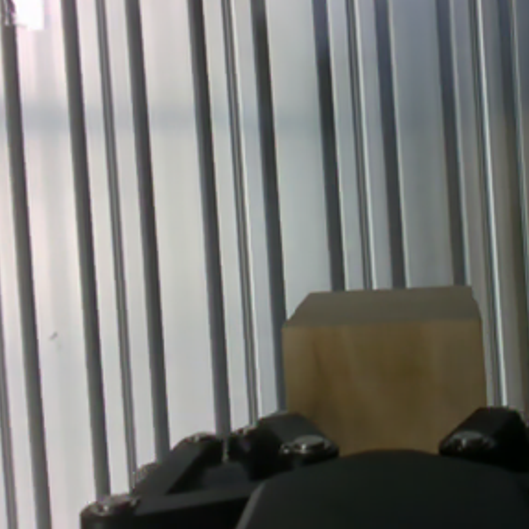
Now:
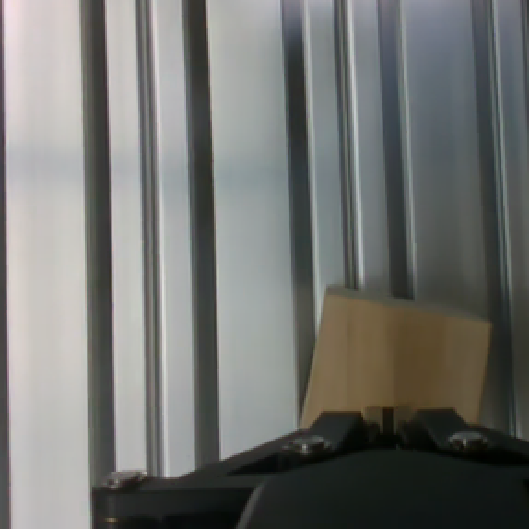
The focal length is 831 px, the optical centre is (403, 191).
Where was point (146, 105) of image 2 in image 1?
[231, 97]
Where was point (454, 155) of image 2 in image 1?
[425, 126]
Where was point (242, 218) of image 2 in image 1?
[292, 167]
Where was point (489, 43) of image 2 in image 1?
[449, 52]
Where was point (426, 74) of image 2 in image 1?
[407, 74]
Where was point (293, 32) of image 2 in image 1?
[322, 48]
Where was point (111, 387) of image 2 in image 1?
[216, 270]
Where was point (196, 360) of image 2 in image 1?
[266, 254]
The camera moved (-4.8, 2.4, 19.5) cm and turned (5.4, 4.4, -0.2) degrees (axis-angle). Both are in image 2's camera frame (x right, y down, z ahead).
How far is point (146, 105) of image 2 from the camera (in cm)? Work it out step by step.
Same point in image 1: (231, 97)
Lens distortion: small
Without the rotation = (231, 97) rotated by (-5.4, -4.4, 0.2) degrees = (165, 174)
Parallax in y = 174 − 105 = 69 px
Pixels from centre = 174 − 191 = -17 px
Depth = (focal length × move down − pixels from centre × move ahead) / parallax = (831 × 2.4 − (-17) × 19.5) / 69 = (1994.4 − (-331.5)) / 69 = 2325.9 / 69 = 33.7 cm
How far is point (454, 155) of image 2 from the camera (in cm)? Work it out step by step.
Same point in image 1: (425, 126)
Lens distortion: small
Without the rotation = (425, 126) rotated by (-5.4, -4.4, 0.2) degrees = (361, 204)
Parallax in x = 361 − 454 = -93 px
Pixels from centre = 361 − 403 = -42 px
Depth = (focal length × move right − pixels from centre × move ahead) / parallax = (831 × (-4.8) − (-42) × 19.5) / (-93) = (-3988.8 − (-819)) / (-93) = -3169.8 / (-93) = 34.1 cm
